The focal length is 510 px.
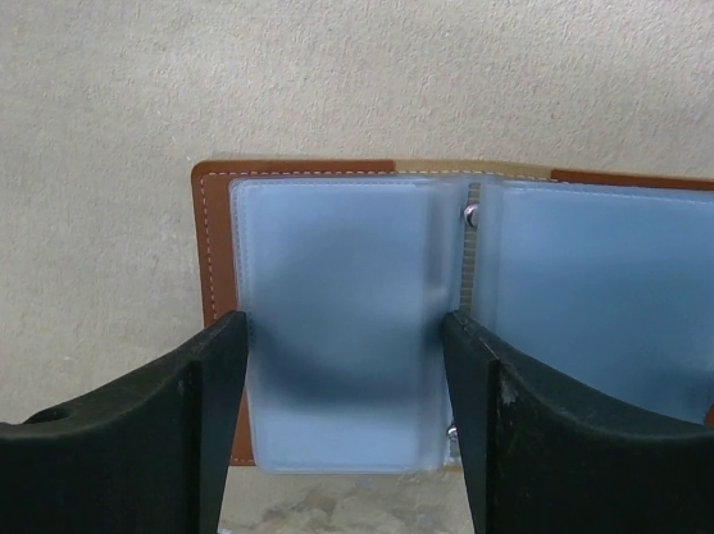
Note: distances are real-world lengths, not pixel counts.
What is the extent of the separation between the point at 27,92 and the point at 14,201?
34 millimetres

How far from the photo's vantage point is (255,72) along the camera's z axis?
0.451 feet

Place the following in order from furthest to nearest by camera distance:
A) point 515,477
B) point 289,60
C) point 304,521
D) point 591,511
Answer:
point 304,521 > point 289,60 > point 515,477 > point 591,511

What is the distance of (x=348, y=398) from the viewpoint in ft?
0.52

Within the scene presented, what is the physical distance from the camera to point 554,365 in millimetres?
149

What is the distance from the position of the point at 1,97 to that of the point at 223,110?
67 mm

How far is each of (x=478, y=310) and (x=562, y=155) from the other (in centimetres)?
4.9

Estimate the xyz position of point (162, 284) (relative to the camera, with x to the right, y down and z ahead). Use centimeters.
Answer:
(-6.2, 0.6, 16.0)

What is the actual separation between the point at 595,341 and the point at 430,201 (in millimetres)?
64

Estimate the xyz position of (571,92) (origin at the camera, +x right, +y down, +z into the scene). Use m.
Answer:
(0.057, -0.046, 0.134)

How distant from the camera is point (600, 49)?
13.0 centimetres

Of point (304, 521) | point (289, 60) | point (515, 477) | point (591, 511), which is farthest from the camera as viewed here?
point (304, 521)

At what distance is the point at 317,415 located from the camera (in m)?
0.16

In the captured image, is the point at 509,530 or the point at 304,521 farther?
the point at 304,521

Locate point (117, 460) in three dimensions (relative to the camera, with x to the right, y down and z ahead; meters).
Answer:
(-0.032, 0.026, 0.065)

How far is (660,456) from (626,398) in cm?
12.0

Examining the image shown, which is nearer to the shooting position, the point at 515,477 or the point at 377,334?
the point at 515,477

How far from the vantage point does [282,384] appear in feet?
0.52

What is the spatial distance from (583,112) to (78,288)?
0.16 meters

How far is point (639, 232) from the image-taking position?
13.8cm

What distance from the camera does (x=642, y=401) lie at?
152 mm

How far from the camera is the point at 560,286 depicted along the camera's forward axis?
0.14 metres

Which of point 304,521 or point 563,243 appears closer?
point 563,243
